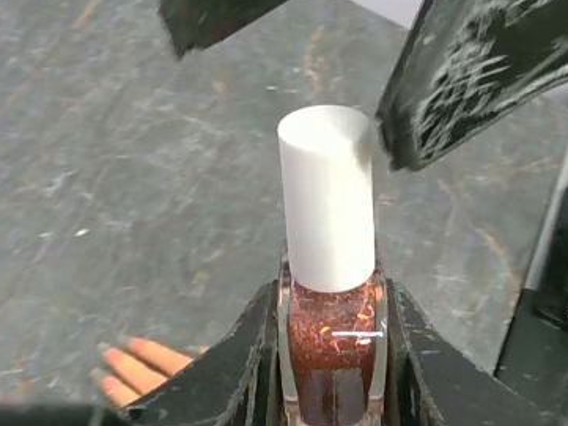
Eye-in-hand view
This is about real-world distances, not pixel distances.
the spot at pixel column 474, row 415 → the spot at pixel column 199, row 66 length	64.1 cm
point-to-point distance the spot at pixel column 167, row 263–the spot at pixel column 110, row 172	10.9 cm
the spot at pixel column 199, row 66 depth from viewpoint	67.9 cm
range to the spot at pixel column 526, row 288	56.0 cm
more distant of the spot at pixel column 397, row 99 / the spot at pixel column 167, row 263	the spot at pixel column 167, row 263
